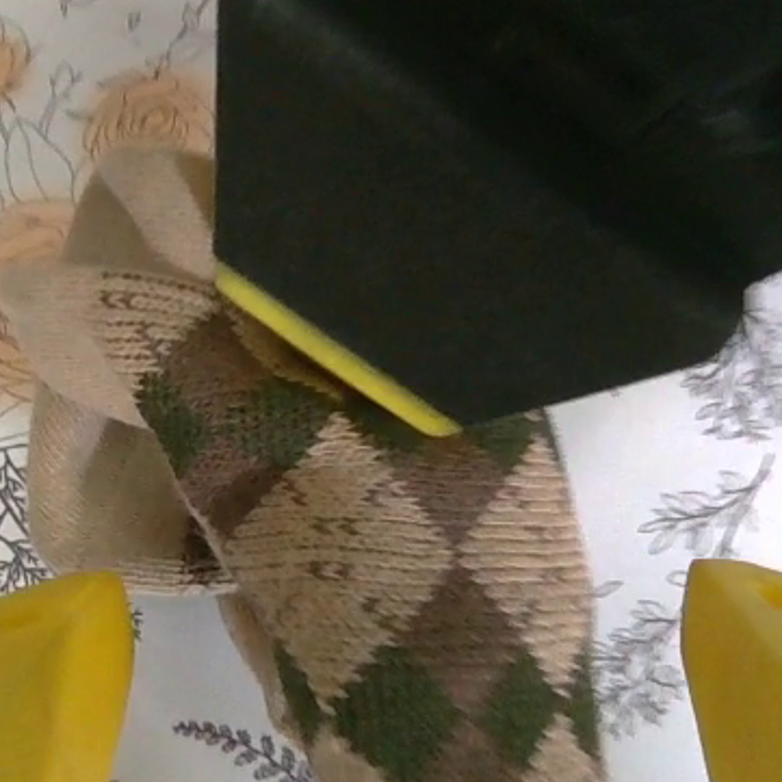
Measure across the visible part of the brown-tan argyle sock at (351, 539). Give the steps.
Physical span ~ 10.3 cm
Edges: (41, 265), (603, 761)
Span in the image = sqrt((603 - 41)**2 + (761 - 265)**2) = 750 px
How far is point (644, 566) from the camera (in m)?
0.16
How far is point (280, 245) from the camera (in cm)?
9.1
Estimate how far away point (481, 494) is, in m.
0.11
